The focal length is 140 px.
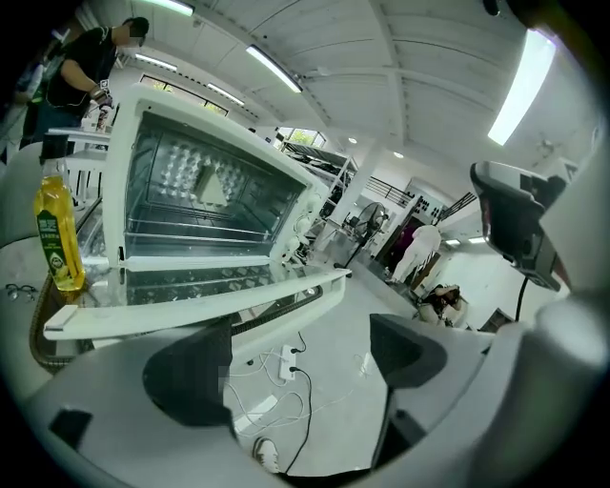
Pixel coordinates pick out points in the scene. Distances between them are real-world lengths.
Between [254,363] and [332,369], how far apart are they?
53.8 cm

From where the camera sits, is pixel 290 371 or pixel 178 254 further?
pixel 290 371

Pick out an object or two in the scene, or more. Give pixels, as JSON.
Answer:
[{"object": "lowered door", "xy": [192, 304]}]

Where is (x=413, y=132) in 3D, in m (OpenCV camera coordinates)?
(1.930, -1.986, 1.703)

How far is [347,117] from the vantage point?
241.7cm

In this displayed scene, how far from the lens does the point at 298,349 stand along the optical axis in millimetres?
838

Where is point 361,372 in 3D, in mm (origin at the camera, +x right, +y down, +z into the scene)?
(463, 974, 845)

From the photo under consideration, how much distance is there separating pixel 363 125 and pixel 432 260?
384.0 cm

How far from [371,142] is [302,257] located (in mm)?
2878

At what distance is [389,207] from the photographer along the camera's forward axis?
6294mm

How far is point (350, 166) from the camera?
249.3 centimetres

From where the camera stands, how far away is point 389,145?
87.14 inches

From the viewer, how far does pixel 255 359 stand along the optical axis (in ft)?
2.11

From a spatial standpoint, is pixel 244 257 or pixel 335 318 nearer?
pixel 244 257

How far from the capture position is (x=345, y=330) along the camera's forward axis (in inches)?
48.58

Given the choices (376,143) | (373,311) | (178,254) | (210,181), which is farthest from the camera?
(376,143)

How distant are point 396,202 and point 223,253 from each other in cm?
815.2

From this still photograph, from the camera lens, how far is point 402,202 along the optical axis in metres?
6.25
